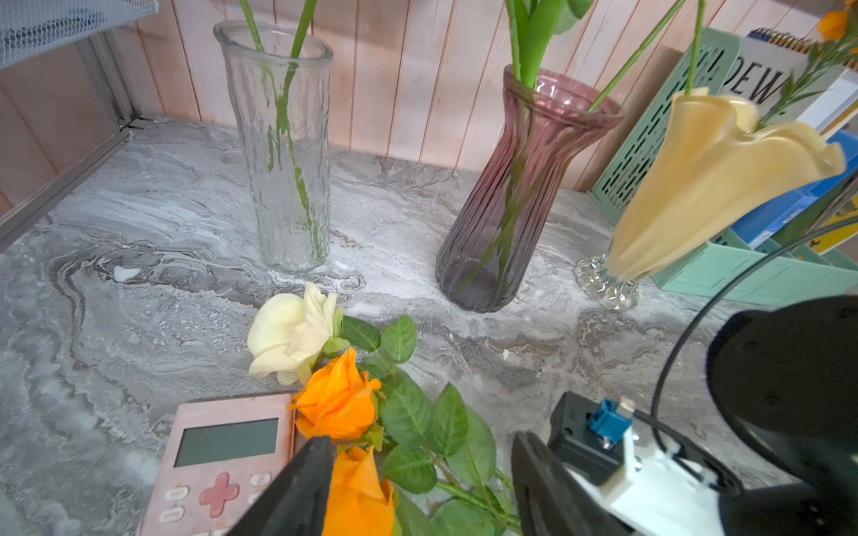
Would you need to add to the pink calculator located at x=230, y=441's x-coordinate to reach the centre's x?
yes

If the pink calculator located at x=230, y=441 were slid right in the camera's view with the gripper held still, would the two get closer?
yes

